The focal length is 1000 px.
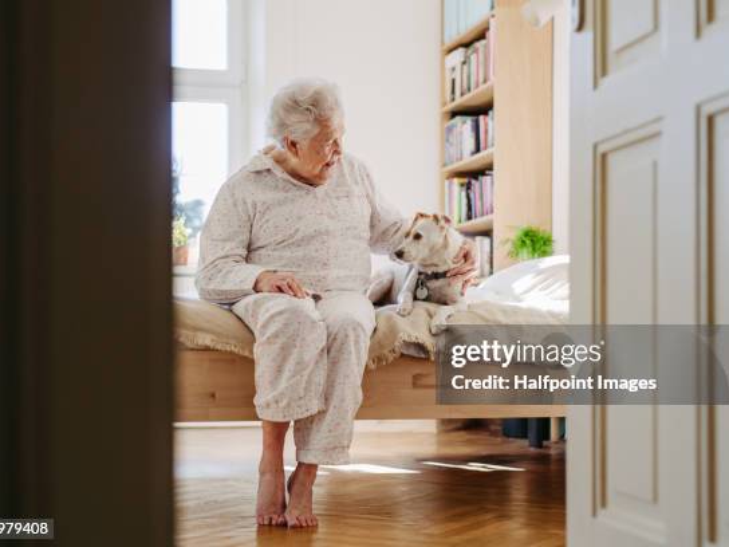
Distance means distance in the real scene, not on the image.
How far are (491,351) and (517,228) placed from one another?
1.76 metres

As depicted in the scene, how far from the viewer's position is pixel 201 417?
2876 mm

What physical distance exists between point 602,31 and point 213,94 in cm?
390

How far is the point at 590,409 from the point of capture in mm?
1800

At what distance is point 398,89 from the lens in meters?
5.39

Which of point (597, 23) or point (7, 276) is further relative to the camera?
point (597, 23)

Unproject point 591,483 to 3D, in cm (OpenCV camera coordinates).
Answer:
(41, 38, 180)

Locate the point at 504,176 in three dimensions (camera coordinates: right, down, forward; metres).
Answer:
(0.65, -0.45, 4.67)

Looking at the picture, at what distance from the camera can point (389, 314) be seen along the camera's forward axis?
9.70 ft

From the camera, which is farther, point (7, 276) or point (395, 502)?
point (395, 502)

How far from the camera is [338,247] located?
9.50 feet

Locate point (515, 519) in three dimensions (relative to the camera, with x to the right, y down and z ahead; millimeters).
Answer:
(397, 648, 2648)

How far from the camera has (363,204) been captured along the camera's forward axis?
3.00 metres

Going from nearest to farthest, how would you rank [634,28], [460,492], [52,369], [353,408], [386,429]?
[52,369] → [634,28] → [353,408] → [460,492] → [386,429]

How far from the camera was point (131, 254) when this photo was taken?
0.36 meters

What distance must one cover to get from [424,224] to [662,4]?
4.98ft

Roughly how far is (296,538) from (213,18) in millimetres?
3784

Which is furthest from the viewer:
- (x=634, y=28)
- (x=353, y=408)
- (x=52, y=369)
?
(x=353, y=408)

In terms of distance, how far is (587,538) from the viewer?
6.00 feet

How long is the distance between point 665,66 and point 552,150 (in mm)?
3188

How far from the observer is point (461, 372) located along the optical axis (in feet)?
9.83

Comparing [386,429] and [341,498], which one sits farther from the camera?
[386,429]

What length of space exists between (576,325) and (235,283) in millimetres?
1213
